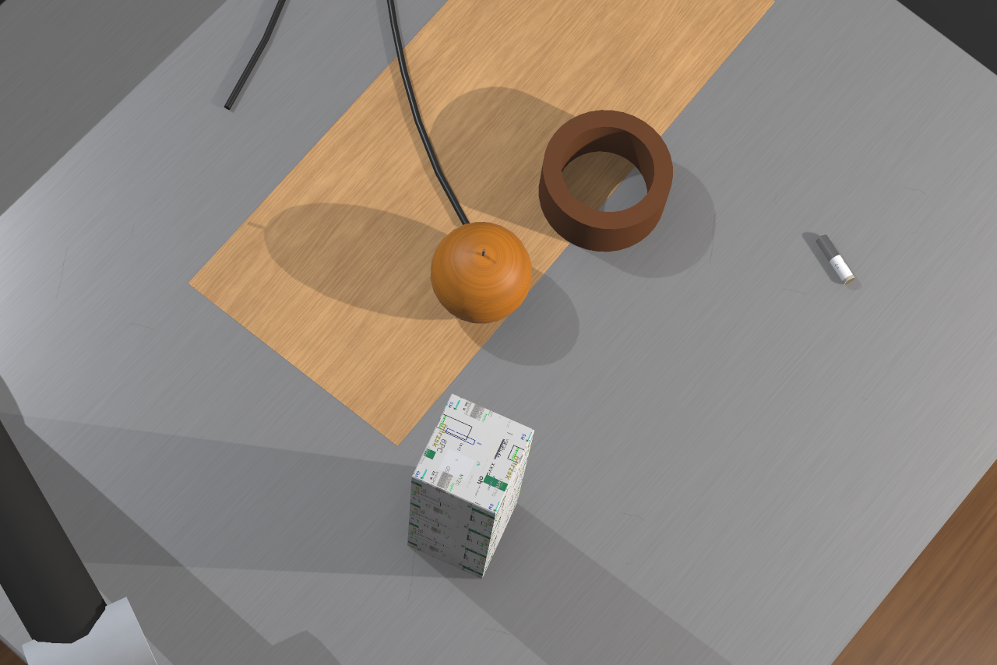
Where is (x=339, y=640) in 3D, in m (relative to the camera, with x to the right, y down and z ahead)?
(-0.122, 0.236, 1.615)

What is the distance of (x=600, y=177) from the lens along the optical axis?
1.761 metres

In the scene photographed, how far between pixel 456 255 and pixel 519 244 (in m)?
0.053

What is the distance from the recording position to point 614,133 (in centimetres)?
173.5

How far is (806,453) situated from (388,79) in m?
0.470

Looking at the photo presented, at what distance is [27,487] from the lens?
1187 millimetres

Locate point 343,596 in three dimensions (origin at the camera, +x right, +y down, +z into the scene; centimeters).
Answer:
(-12.0, 20.4, 162.7)

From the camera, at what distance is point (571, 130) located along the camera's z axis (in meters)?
1.722

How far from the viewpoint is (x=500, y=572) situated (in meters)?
1.641

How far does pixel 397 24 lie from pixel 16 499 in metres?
0.736

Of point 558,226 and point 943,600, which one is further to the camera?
point 943,600

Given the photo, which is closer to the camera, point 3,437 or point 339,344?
point 3,437

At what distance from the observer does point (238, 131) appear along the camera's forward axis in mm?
1758

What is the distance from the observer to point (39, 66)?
1.768m

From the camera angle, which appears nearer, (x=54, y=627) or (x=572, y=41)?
(x=54, y=627)

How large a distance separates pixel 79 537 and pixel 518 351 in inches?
14.83

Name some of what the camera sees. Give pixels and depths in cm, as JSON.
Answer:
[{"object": "battery", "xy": [835, 259], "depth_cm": 173.7}]

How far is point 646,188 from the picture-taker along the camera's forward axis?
69.32 inches
